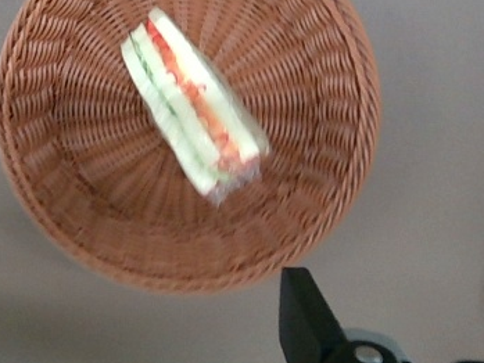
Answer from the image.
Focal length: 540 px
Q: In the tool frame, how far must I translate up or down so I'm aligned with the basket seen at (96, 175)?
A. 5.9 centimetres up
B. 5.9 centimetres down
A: B. 5.9 centimetres down
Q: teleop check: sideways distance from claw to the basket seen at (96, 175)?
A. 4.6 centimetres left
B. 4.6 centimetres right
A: A. 4.6 centimetres left
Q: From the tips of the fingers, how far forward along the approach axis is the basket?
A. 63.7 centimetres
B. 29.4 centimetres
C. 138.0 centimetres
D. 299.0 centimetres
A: B. 29.4 centimetres
